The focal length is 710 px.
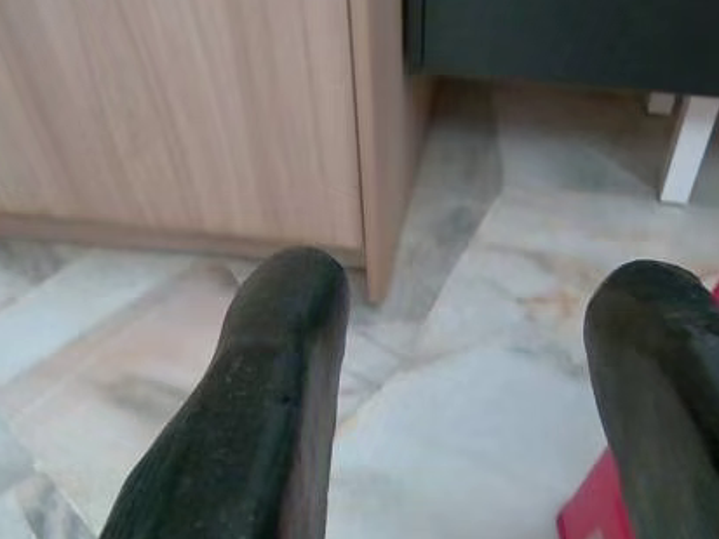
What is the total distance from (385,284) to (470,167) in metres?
0.300

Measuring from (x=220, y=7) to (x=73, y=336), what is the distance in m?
0.429

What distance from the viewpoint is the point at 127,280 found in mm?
903

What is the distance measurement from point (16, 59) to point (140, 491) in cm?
75.7

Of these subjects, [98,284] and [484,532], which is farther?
[98,284]

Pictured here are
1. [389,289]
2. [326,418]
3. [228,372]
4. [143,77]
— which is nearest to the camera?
[228,372]

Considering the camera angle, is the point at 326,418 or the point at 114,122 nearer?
the point at 326,418

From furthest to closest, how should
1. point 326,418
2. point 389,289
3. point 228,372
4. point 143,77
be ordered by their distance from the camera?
point 389,289, point 143,77, point 326,418, point 228,372

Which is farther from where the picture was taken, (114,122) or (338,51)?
(114,122)

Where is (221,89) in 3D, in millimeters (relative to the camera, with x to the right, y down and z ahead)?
(-131, -173, 686)

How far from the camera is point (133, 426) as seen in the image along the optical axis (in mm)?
746

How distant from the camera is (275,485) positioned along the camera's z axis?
0.060 m

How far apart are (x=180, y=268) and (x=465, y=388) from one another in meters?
0.397

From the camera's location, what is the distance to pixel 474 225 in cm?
95.6

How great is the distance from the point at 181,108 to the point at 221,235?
0.168 m

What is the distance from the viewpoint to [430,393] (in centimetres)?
75.6

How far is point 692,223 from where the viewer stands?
934 millimetres

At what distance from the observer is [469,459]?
27.36 inches

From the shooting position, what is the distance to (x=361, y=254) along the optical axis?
2.645ft

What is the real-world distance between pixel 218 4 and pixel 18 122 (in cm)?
28.8

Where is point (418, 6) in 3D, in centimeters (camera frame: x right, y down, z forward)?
(6.4, -28.4, 75.2)

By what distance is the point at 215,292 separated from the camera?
2.889 ft

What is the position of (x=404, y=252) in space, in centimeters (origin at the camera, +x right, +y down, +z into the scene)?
(6.0, -2.2, 92.0)
